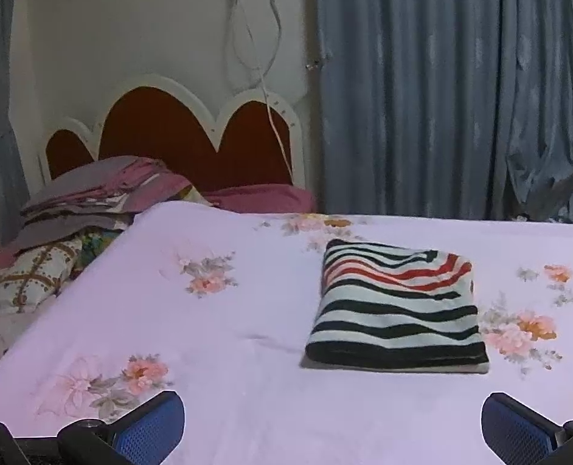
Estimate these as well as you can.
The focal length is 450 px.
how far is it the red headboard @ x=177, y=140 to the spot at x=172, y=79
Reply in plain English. Somewhere around 28.3 centimetres.
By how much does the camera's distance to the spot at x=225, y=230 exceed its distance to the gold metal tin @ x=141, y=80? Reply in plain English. I don't see any gold metal tin in this image.
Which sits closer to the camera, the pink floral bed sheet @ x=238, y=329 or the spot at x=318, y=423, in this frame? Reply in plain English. That would be the spot at x=318, y=423.
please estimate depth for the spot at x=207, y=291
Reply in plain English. I'd say 67.3 centimetres.
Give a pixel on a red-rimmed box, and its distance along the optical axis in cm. I can't see the red-rimmed box here.
